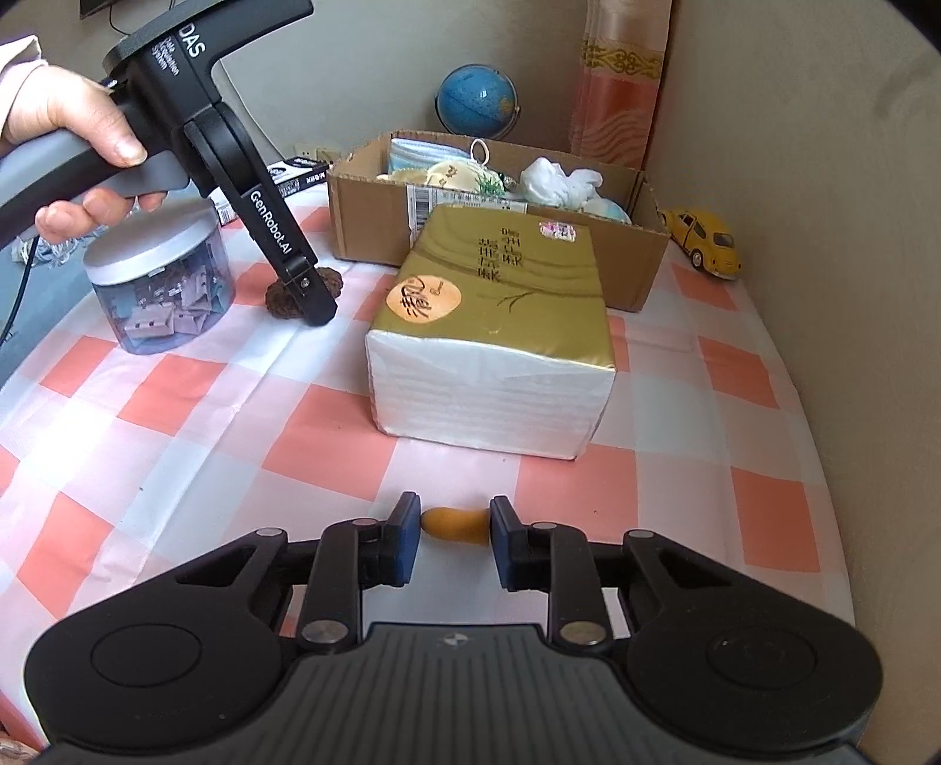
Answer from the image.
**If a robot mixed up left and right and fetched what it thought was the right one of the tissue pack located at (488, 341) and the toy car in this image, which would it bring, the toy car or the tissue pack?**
the tissue pack

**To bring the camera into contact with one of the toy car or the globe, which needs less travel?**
the toy car

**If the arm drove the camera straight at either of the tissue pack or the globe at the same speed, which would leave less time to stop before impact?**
the tissue pack

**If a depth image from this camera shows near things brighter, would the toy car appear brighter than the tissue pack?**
no

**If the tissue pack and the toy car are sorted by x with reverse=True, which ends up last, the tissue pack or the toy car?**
the tissue pack

